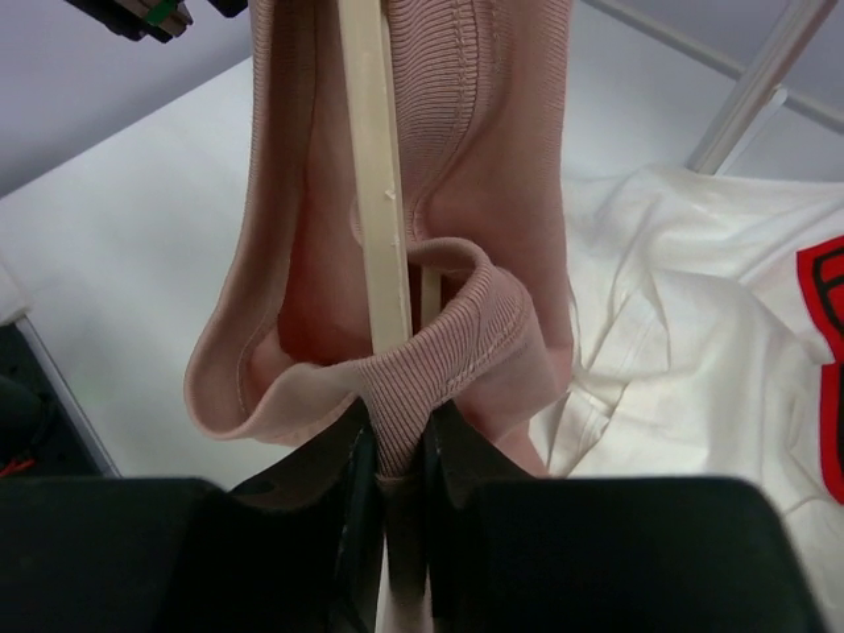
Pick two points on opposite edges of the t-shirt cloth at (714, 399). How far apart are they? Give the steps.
Actual span ≈ 16.9 cm
Opposite edges: (567, 399), (819, 399)
Apparent span = 819 - 567 = 252 px
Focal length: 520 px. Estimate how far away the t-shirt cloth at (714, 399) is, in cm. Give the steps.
Depth = focal length × actual span / apparent span = 520 × 16.9 / 252 = 34.9 cm
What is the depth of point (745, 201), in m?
0.42
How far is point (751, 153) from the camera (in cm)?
49.8
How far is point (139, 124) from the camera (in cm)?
58.1
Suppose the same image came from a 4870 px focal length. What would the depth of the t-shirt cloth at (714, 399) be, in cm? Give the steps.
Depth = focal length × actual span / apparent span = 4870 × 16.9 / 252 = 326.6 cm
